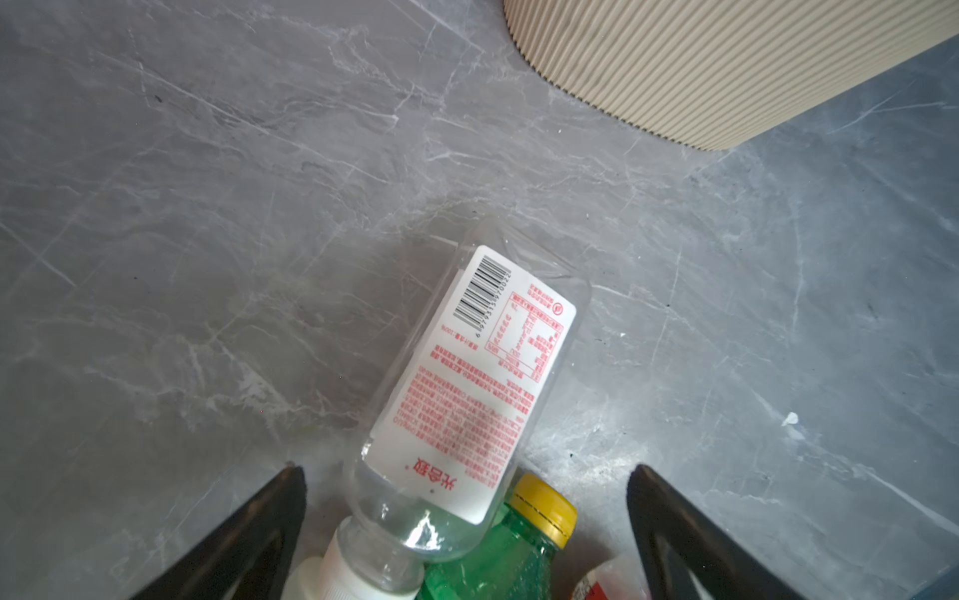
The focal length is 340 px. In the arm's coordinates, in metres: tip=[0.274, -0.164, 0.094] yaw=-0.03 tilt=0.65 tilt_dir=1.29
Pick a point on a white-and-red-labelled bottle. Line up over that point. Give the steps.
White-and-red-labelled bottle: at (471, 376)
Going straight down, the gripper lands at: (447, 453)
Error right in the picture ~ 0.009 m
Error up in the picture ~ 0.026 m
Picture right, in the arm's axes = (cos(yaw), sin(yaw)) = (cos(-0.03), sin(-0.03)) = (1.000, -0.030)
Picture up, in the arm's axes = (-sin(yaw), cos(yaw)) = (0.030, 1.000)
Move = error right * picture right + error up * picture up = 0.009 * (1.000, -0.030) + 0.026 * (0.030, 1.000) = (0.010, 0.026) m
New position = tip + move = (0.274, -0.164) + (0.010, 0.026) = (0.284, -0.138) m
Length of the move = sqrt(0.010**2 + 0.026**2) = 0.028 m
Lined up already (within 0.02 m)? 0.028 >= 0.02, so no
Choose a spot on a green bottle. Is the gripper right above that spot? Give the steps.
Green bottle: at (504, 571)
Going straight down, the gripper lands at: (447, 453)
Error right in the picture ~ 0.025 m
Error up in the picture ~ -0.048 m
Picture right, in the arm's axes = (cos(yaw), sin(yaw)) = (cos(-0.03), sin(-0.03)) = (1.000, -0.030)
Picture up, in the arm's axes = (-sin(yaw), cos(yaw)) = (0.030, 1.000)
Move = error right * picture right + error up * picture up = 0.025 * (1.000, -0.030) + (-0.048) * (0.030, 1.000) = (0.024, -0.049) m
New position = tip + move = (0.274, -0.164) + (0.024, -0.049) = (0.298, -0.213) m
Length of the move = sqrt(0.024**2 + (-0.049)**2) = 0.055 m
Lined up (within 0.02 m)? 0.055 >= 0.02, so no
